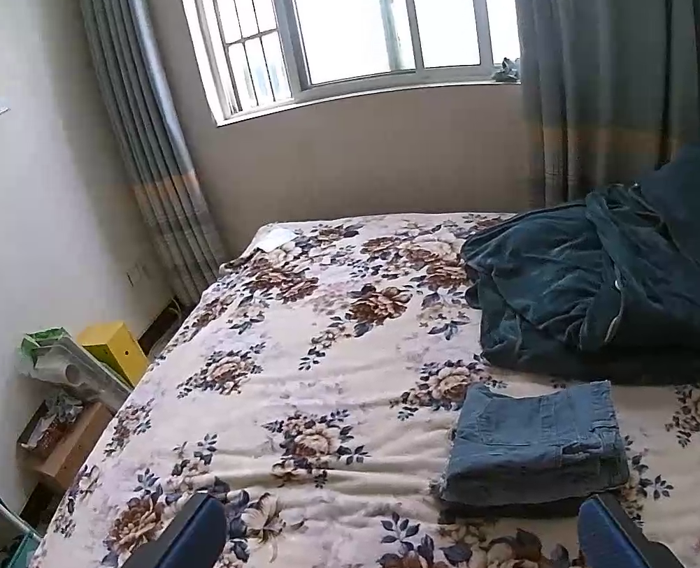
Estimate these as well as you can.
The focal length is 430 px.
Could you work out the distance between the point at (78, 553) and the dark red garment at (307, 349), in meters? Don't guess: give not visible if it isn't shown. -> not visible
At which pixel can you see the floral bedspread, and how far away, in meters? Don't guess: give not visible if it isn't shown. -> (292, 386), 0.95 metres
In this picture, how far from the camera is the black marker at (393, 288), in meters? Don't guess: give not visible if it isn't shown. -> not visible
Guess how far the point at (623, 149) is from the lens. Measure in meters. -> 1.33
